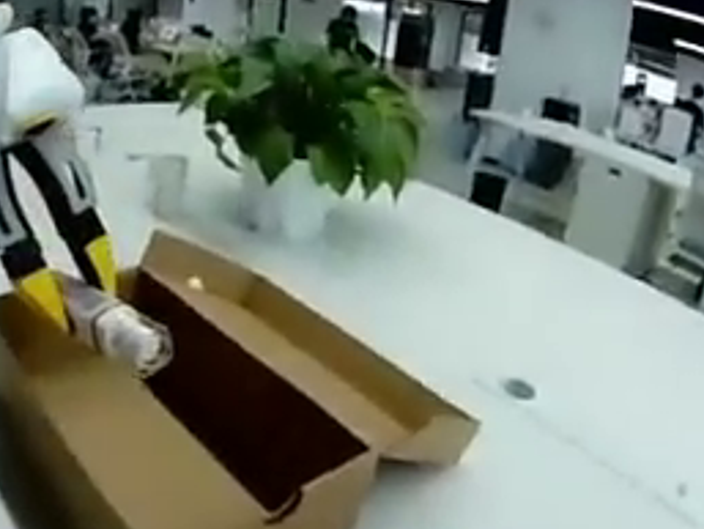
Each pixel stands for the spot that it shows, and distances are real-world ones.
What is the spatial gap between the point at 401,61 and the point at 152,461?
624.6 cm

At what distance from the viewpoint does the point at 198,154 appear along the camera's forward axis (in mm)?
1285

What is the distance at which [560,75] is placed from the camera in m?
5.219

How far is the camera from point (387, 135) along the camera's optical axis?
801mm

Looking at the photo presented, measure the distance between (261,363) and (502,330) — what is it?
417 millimetres

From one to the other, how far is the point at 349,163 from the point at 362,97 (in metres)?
0.096

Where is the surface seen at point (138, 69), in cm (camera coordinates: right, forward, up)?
(-203.3, 521.4, 195.3)

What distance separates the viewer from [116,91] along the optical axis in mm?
5059

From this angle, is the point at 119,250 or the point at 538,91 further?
the point at 538,91

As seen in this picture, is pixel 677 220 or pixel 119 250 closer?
pixel 119 250

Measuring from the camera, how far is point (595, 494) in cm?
45.9

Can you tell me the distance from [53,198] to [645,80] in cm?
667.7

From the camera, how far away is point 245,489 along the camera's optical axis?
39.2cm

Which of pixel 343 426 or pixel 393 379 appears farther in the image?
pixel 393 379

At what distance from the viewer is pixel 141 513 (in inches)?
13.59

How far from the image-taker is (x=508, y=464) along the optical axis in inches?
18.88

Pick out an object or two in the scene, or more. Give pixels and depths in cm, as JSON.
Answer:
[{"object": "potted plant", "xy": [299, 113], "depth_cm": 76.2}]

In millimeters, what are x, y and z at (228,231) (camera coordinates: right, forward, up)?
(-185, 863, 50)
